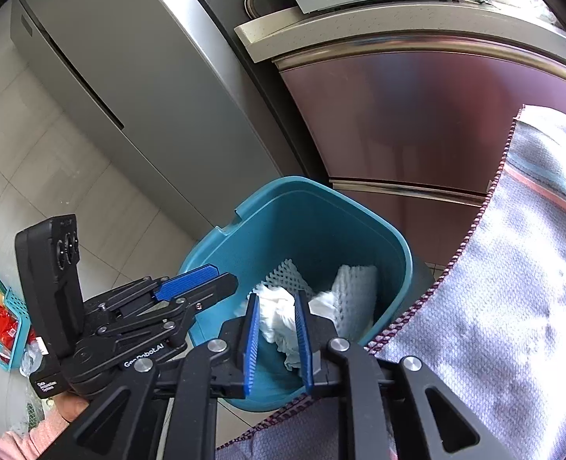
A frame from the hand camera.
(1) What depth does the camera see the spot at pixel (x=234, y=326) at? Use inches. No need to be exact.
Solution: 4
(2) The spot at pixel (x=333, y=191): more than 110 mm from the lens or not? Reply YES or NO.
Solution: YES
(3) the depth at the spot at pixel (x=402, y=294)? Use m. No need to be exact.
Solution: 0.14
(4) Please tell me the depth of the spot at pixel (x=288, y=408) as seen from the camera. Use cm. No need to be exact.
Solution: 9
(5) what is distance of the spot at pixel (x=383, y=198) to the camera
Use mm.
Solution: 552
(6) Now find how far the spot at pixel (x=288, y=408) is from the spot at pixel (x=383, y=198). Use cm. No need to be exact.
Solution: 55
